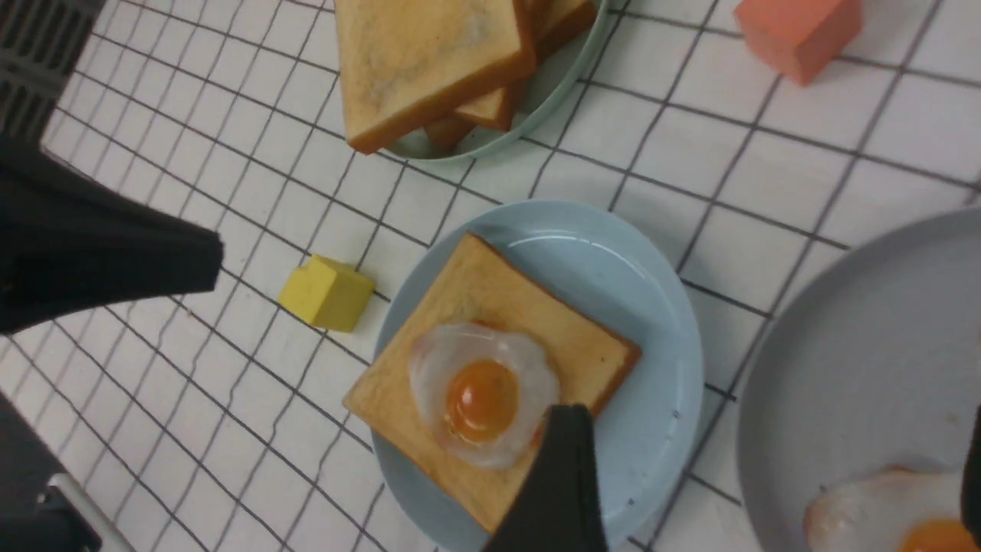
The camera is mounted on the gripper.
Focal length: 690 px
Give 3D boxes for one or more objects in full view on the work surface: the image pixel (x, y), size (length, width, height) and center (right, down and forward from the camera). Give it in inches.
1. yellow block: [327, 294], [1.6, 1.3, 1.4], [-3.8, 0.4, 16.8] in

